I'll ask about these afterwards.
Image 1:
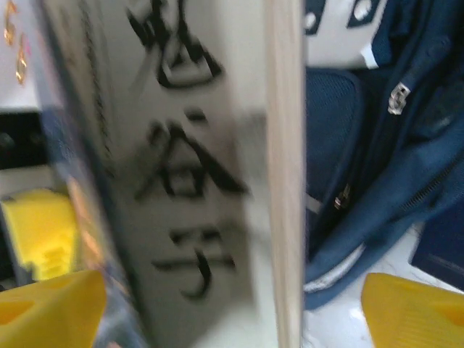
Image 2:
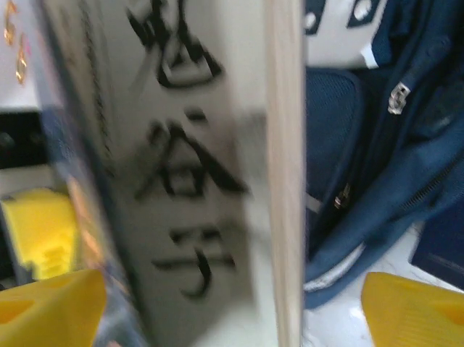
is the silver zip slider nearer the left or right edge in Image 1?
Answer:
Right.
